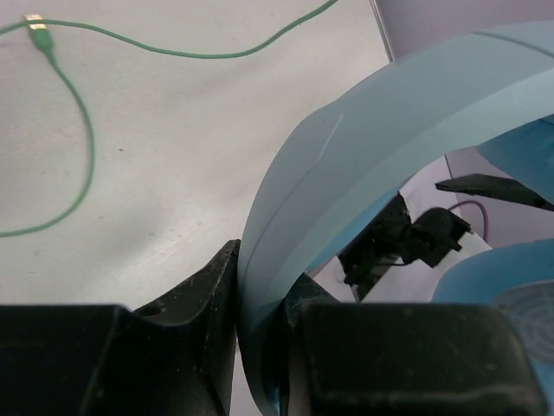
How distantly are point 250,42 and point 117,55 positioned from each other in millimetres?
180

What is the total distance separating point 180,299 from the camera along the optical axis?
0.277 feet

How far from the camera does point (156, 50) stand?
15.11 inches

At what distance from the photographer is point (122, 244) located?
37.1cm

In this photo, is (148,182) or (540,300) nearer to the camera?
(540,300)

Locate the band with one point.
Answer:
[363,139]

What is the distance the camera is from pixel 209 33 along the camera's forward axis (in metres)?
0.42

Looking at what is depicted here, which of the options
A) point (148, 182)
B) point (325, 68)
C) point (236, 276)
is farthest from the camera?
point (325, 68)

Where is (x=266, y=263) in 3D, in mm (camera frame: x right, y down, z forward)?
(-1, 14, 88)

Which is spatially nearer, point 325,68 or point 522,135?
point 522,135

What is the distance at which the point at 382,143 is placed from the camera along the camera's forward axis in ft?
0.24

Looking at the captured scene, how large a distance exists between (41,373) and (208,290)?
6.1cm

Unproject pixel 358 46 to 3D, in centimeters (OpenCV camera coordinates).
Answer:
(15.5, -28.9, 59.3)

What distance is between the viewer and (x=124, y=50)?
36.5cm

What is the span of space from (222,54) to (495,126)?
0.43m

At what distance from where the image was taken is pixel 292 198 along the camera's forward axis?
8.3 cm

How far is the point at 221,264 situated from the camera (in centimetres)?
11.4

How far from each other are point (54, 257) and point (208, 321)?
336 millimetres
